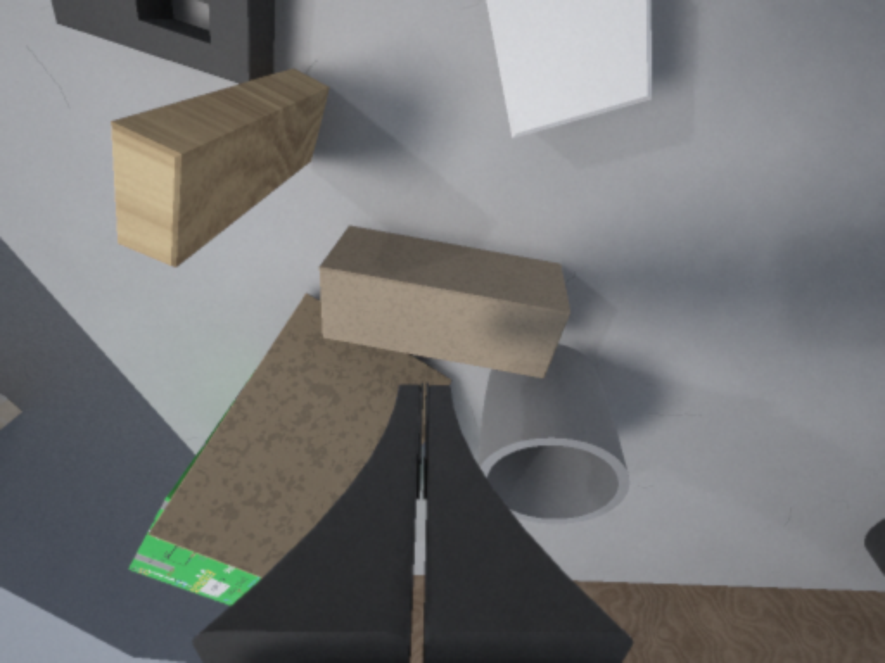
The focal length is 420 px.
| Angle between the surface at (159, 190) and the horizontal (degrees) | 0 |
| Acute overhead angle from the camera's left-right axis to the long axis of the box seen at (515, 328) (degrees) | 8 |
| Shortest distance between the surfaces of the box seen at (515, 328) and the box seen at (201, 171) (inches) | 1.1 |
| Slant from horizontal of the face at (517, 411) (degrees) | 89 |
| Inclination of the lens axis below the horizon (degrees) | 52 |
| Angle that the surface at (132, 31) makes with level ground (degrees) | 0 |
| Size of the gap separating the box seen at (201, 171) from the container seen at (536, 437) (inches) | 4.9 |
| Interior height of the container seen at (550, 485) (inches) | 2.3 |
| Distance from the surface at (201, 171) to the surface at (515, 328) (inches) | 4.4 |
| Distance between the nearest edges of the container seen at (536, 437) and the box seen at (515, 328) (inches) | 0.4 |
